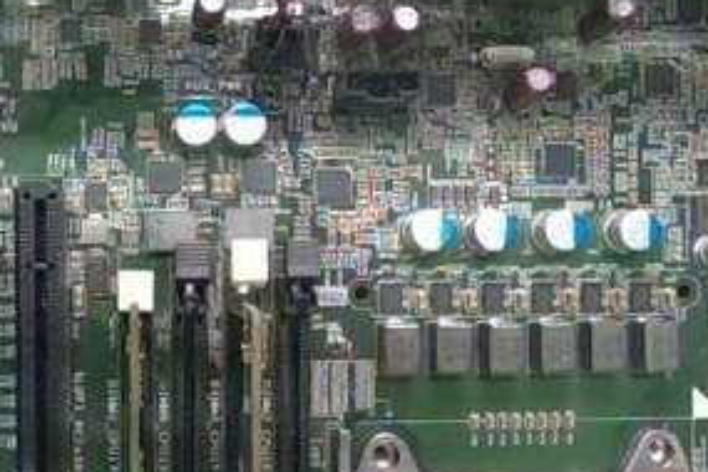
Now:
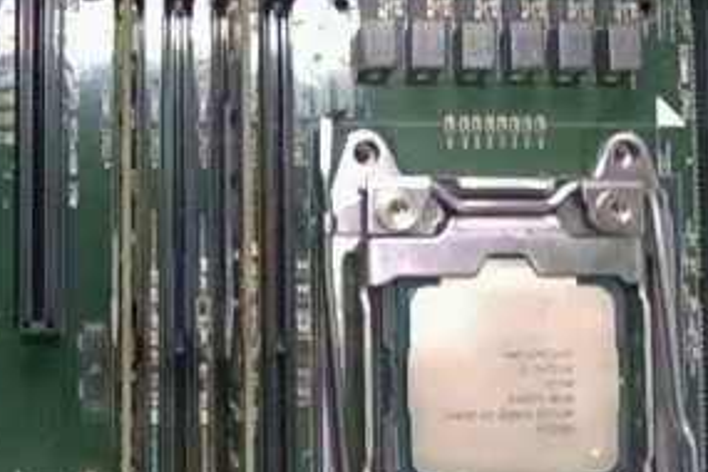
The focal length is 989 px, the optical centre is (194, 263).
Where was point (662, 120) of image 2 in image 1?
[697, 412]
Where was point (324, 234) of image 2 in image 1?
out of view
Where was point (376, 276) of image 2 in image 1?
out of view
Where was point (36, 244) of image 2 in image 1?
out of view
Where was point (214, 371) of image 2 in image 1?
out of view
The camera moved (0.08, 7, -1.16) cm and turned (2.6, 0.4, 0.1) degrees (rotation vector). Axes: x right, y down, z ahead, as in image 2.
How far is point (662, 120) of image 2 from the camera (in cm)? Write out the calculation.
Same point in image 1: (697, 412)
Lens distortion: small
Without the rotation = (697, 412) rotated by (-2.6, -0.4, -0.1) degrees = (693, 457)
Shift in y = 457 - 120 = 337 px
Pixels from centre = 457 - 263 = 194 px
Depth = (focal length * move down - pixels from centre * move ahead) / shift = (989 * 7 - 194 * (-1.16)) / 337 = (6923 - (-225.04)) / 337 = 7148.04 / 337 = 21.2 cm
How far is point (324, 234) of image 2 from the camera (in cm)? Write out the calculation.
Same point in image 1: out of view, so can't triangulate
Estimated depth ≈ 20.3 cm
